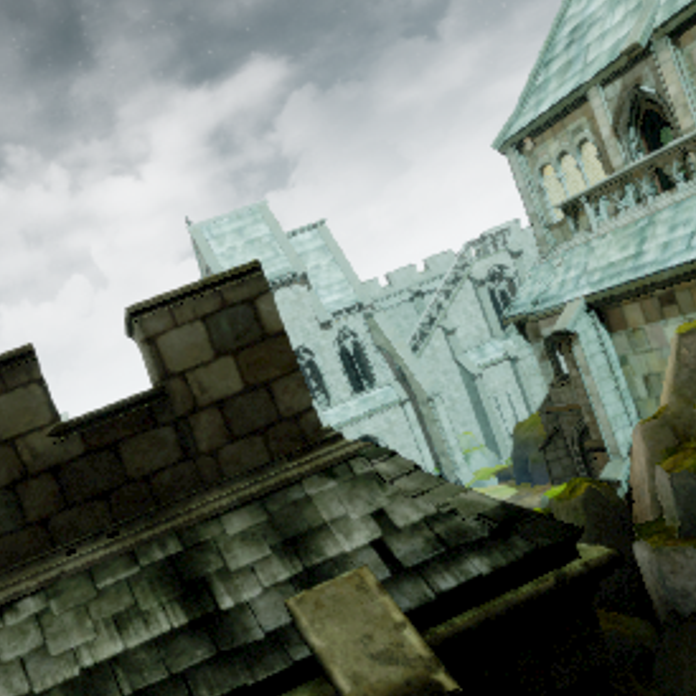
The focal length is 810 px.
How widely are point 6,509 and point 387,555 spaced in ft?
11.6

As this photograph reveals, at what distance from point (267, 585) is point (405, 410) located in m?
46.4

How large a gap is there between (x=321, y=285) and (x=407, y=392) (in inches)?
348

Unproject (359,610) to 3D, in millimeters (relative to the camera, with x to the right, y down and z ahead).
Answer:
(93, 2247, 6742)

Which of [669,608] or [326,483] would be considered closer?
[326,483]

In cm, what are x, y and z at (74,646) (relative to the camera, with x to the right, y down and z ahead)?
(-234, 258, 646)

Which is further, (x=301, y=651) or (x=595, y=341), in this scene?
(x=595, y=341)

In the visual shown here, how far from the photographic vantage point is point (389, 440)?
173ft

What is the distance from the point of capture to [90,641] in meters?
6.50

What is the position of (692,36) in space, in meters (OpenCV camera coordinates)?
(8.01, -7.20, 22.78)

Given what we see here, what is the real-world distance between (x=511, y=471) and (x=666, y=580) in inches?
1286

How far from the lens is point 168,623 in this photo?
667 cm

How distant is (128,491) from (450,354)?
5002cm

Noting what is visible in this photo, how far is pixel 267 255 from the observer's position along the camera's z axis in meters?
53.0

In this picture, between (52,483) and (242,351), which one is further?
(242,351)

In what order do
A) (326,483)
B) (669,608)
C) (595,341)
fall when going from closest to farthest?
(326,483) < (669,608) < (595,341)

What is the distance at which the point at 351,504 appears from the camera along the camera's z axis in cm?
764

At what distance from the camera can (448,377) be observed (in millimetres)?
56390

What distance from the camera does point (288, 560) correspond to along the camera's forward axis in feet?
23.6

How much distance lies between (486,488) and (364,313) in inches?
560

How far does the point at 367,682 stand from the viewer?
243 inches

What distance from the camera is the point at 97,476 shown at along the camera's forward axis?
24.1ft

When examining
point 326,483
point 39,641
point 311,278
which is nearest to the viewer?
point 39,641
